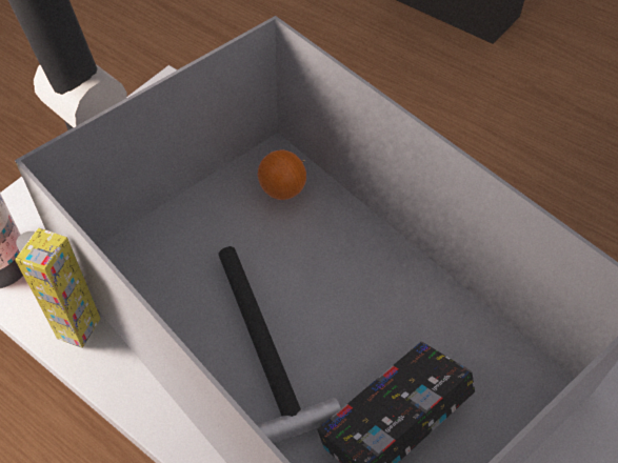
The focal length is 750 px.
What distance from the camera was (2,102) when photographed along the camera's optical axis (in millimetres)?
2540

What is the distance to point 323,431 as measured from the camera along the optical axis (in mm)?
860

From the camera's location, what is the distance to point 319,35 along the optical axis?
2.772 meters

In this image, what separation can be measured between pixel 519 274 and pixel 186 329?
42.6 cm

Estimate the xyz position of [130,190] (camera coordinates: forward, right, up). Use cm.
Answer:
(103.4, -24.8, 5.6)

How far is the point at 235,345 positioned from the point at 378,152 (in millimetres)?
318

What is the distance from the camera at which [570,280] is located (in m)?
0.855

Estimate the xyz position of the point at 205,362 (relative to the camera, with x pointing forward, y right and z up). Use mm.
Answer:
(951, -132, -167)

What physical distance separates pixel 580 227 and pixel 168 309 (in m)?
1.602

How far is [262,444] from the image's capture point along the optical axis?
676mm

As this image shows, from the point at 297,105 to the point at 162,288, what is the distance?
13.06 inches

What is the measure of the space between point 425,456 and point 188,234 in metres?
0.447

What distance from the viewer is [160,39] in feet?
9.019

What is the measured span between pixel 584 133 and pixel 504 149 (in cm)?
28.0

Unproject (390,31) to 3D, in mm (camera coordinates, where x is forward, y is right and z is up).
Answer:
(2790, 296, 736)

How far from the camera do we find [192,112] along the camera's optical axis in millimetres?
1023

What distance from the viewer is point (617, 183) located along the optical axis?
2359 millimetres

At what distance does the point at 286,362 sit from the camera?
953 mm
